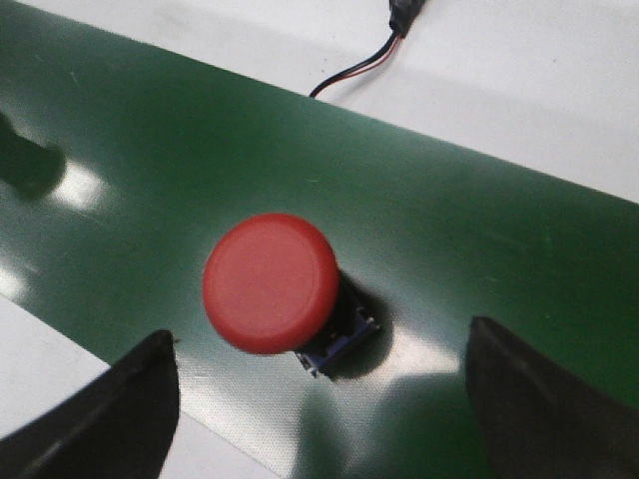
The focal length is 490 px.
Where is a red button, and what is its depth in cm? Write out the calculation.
Position in the image: (272, 276)
Edge pixels: (271, 214), (271, 352)
Apparent size = 352 - 214 = 138 px
Actual size ≈ 3.5 cm
Depth = focal length * actual size / apparent size = 490 * 3.5 / 138 = 12.4 cm
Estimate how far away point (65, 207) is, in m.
0.243
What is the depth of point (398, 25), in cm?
31.0
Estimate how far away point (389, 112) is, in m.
0.300
